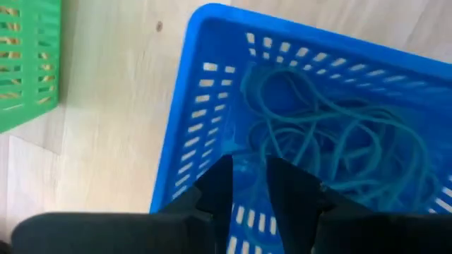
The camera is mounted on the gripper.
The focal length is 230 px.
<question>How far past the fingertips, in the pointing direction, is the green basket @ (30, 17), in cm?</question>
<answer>4.0</answer>
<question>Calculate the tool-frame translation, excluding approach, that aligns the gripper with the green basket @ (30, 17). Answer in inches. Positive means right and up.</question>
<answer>[-4.6, 2.8]</answer>
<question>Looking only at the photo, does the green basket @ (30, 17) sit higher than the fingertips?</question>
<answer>yes</answer>
